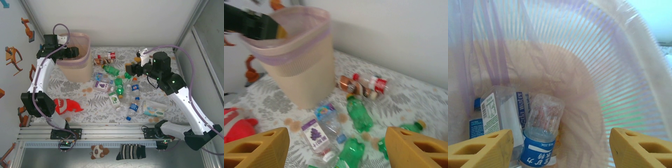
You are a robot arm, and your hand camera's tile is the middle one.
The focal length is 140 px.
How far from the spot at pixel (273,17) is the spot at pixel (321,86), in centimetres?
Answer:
Best guess: 30.2 centimetres.
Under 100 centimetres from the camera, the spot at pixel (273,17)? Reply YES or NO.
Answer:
YES
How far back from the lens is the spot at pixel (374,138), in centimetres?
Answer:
Depth: 44.6 centimetres.
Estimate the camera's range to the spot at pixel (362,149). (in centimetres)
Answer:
It's roughly 38.7 centimetres from the lens.
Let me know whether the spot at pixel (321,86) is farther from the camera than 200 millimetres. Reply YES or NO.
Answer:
YES
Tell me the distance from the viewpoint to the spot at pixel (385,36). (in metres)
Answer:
Roughly 0.605 metres from the viewpoint.
